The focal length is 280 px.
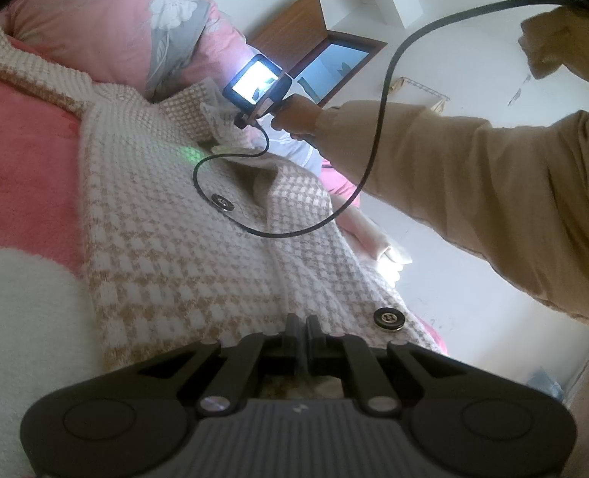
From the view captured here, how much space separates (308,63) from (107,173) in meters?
2.957

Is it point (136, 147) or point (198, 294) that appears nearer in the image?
point (198, 294)

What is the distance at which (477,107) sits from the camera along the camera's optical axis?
1521mm

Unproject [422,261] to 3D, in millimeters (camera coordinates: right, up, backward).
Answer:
(754, -127, -1575)

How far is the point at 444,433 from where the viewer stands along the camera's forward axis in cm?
4.5

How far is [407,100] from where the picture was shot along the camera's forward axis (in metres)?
1.810

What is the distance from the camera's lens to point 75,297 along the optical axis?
80mm

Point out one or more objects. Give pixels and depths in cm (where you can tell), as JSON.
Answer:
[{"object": "pink-and-grey floral quilt", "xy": [145, 37], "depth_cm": 36.0}, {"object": "lifted collar", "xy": [217, 117]}, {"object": "black cable", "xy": [381, 128]}, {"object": "pink bed cover", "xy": [31, 166]}, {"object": "beige-and-white houndstooth jacket", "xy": [175, 261], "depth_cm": 13.7}]

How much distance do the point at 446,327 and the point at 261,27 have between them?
2870mm

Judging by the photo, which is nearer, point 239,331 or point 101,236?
point 101,236

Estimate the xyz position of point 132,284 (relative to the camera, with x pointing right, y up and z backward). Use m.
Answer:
(-0.065, -0.017, -0.100)

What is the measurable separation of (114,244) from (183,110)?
18.92 inches

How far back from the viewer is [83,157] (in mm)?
142

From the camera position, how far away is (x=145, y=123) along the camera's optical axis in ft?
1.161

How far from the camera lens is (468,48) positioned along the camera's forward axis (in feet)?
5.256

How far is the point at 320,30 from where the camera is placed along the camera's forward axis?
2.345 meters

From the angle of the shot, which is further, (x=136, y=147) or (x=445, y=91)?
(x=445, y=91)

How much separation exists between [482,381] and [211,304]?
11.8cm
